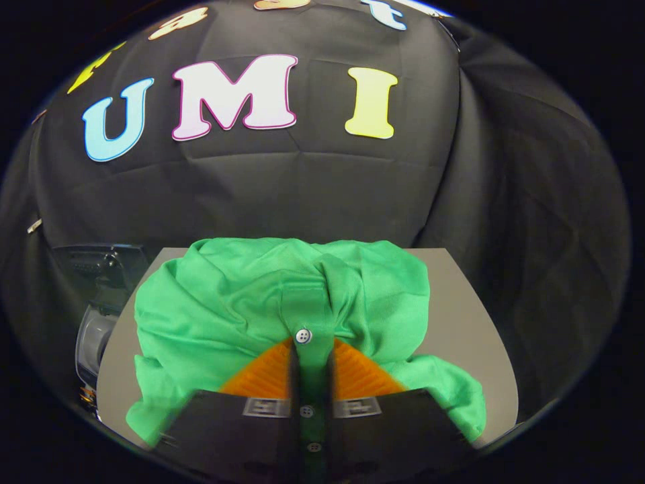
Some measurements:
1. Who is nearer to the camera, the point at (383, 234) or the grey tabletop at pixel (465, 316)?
The grey tabletop at pixel (465, 316) is nearer the lens.
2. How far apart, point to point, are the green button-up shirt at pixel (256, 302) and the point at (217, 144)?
Close to 0.57m.
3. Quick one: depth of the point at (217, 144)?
It's roughly 0.52m from the lens.
